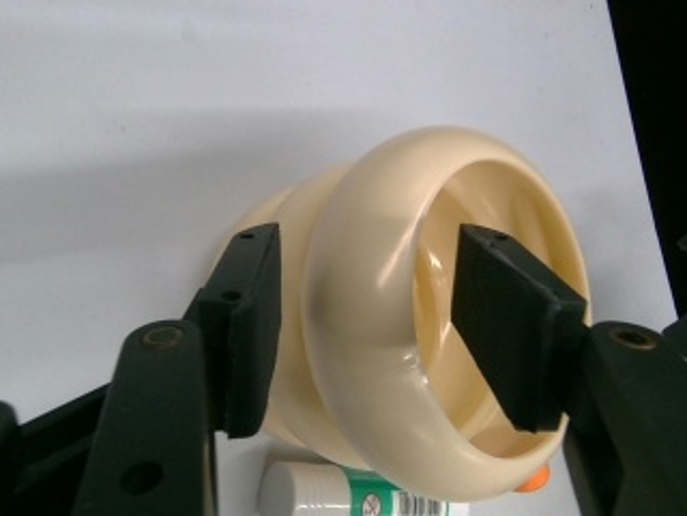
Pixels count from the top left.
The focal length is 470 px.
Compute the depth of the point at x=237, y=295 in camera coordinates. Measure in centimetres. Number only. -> 7.8
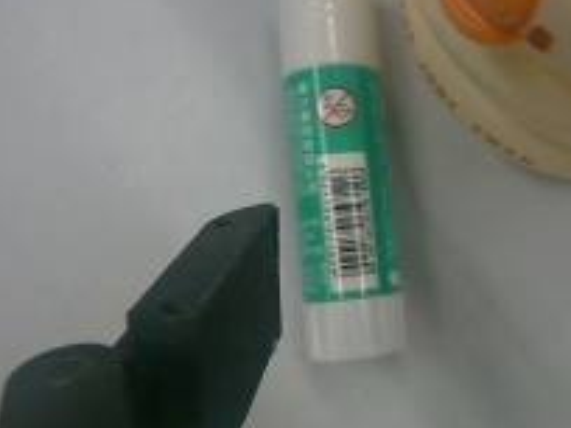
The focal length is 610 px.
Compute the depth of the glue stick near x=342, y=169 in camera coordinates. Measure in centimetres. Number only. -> 14.4
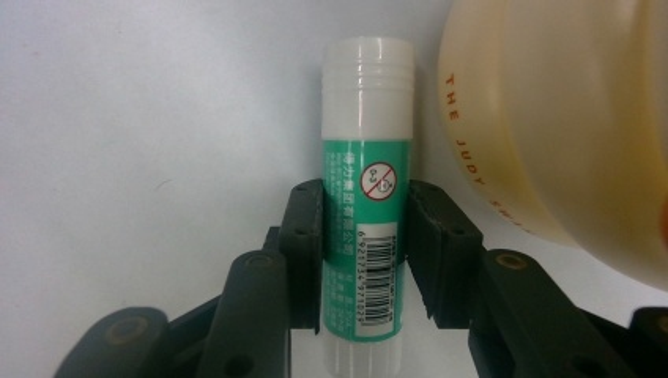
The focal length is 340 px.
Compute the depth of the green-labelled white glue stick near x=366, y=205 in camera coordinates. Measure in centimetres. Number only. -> 7.7
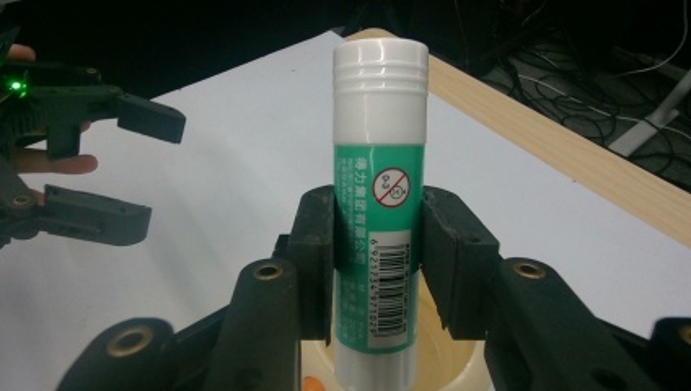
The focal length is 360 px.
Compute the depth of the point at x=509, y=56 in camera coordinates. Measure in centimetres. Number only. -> 157.2
